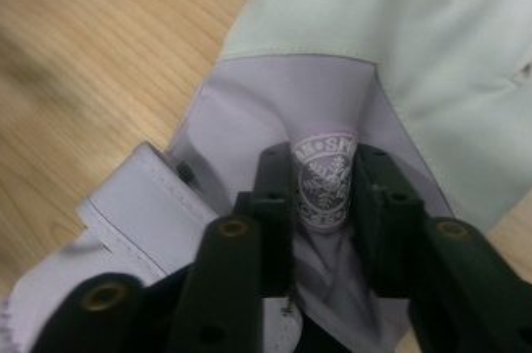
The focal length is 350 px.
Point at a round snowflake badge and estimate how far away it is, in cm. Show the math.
Position in the image: (325, 183)
Endpoints: (324, 133), (324, 232)
Size in pixels = 232 - 133 = 99 px
Actual size ~ 2.7 cm
Distance from the camera = focal length * actual size / size in pixels = 350 * 2.7 / 99 = 9.5 cm
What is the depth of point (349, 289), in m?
0.094
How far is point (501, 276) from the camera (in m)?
0.057
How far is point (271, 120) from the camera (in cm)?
10.3
